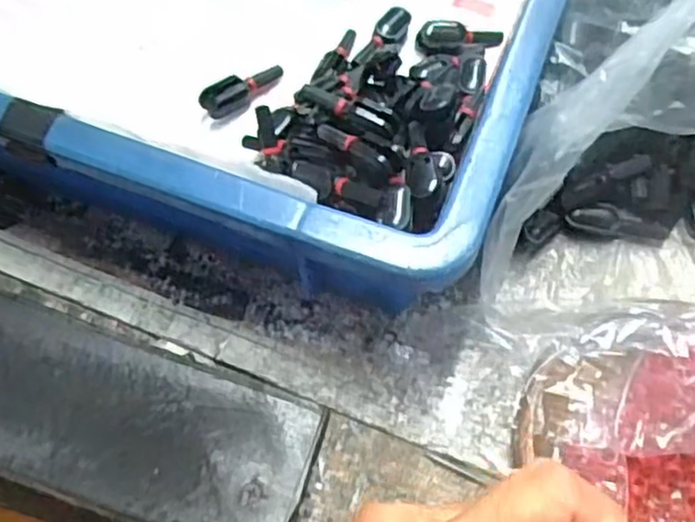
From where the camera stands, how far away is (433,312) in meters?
0.30

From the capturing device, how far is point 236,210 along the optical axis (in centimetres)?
23.0

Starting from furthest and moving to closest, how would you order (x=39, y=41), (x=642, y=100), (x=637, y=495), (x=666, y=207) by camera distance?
(x=39, y=41) > (x=666, y=207) > (x=642, y=100) > (x=637, y=495)

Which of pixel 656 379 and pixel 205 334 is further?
pixel 205 334

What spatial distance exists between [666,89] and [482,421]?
144 millimetres

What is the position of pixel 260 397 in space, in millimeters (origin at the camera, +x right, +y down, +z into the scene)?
(-32, 50, 267)

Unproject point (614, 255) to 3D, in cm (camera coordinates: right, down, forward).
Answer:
(11.4, -0.3, 30.8)

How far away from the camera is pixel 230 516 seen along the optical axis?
0.812 ft

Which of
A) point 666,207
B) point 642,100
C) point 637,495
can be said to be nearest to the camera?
point 637,495

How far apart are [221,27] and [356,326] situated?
16.9 cm

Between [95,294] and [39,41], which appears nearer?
[95,294]

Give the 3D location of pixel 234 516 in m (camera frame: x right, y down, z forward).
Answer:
(-0.039, 0.087, 0.247)

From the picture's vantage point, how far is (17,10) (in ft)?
1.17

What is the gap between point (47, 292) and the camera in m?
0.30

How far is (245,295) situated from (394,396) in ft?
0.24

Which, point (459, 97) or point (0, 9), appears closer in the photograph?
point (459, 97)

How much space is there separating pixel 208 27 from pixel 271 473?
0.22 meters

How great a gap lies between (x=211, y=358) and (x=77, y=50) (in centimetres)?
17.0

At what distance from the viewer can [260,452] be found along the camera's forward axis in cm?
25.9

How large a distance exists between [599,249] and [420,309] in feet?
0.27

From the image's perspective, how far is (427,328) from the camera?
29.3 centimetres

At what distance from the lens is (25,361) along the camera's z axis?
0.897 feet

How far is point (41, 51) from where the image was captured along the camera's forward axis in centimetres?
34.4
